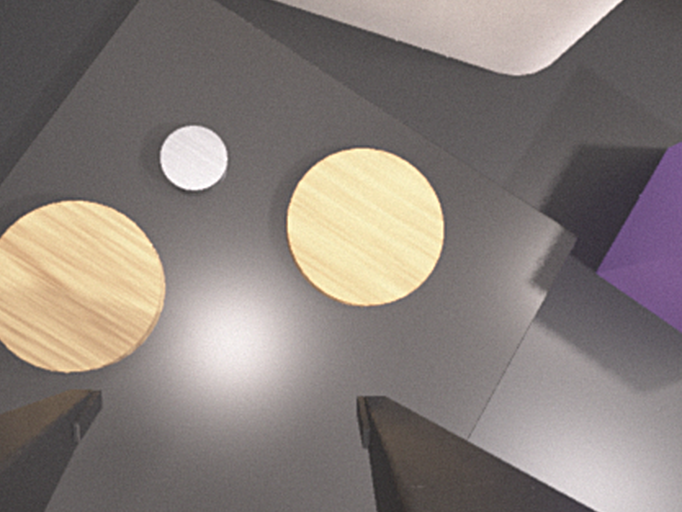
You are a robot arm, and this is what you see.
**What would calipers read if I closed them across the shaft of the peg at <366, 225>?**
2.0 in

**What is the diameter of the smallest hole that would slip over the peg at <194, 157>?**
0.8 in

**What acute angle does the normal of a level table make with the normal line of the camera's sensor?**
14°

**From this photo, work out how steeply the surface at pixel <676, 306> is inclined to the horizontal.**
90°

